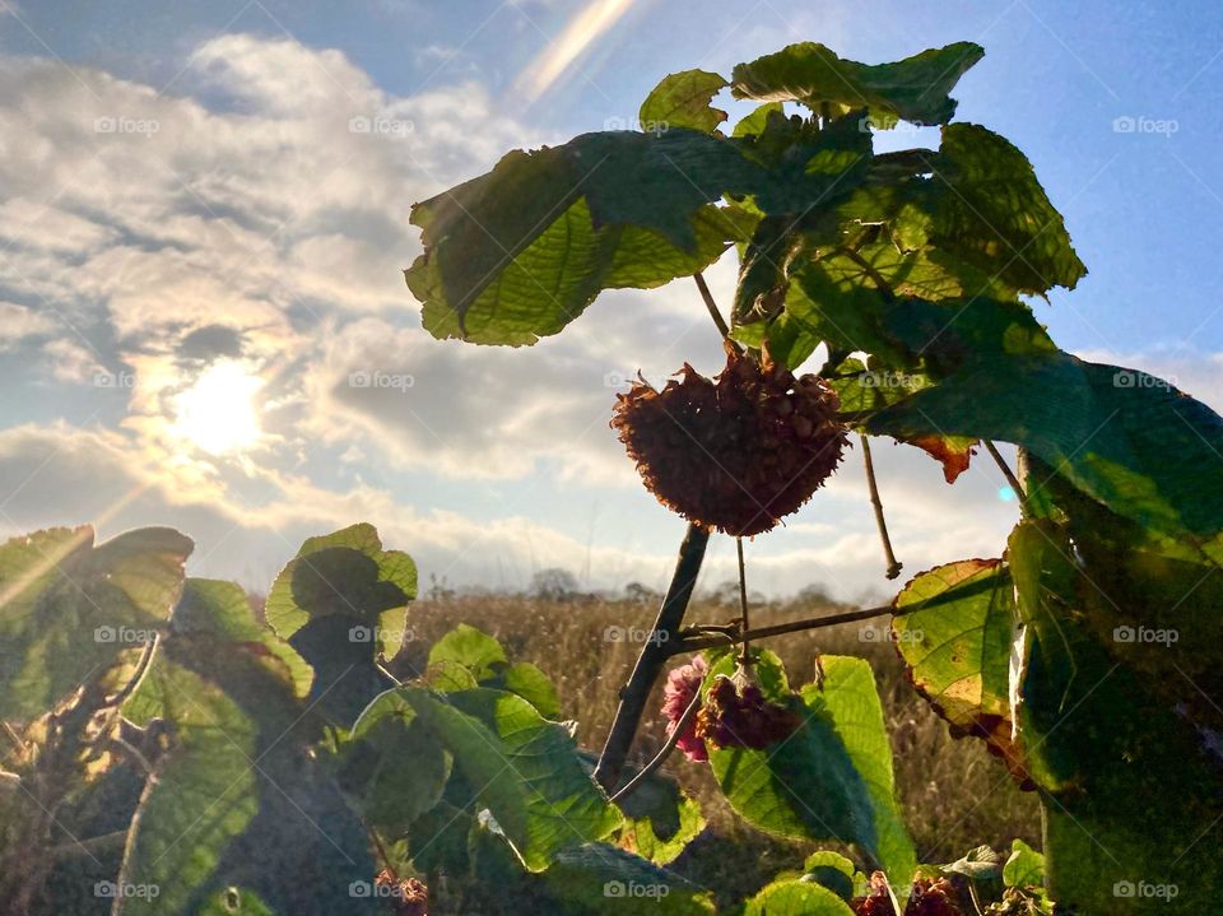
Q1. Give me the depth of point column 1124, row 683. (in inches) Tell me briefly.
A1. Roughly 26.0 inches from the viewpoint.

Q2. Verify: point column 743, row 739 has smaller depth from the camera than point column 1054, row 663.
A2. No.

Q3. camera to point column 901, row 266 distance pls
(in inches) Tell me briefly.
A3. That's 27.8 inches.

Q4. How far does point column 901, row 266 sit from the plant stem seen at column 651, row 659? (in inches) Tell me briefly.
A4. approx 8.8 inches

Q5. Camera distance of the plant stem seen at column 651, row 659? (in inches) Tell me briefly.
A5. About 29.2 inches from the camera.

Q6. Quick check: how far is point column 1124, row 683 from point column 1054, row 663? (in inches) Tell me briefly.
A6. I get 1.2 inches.

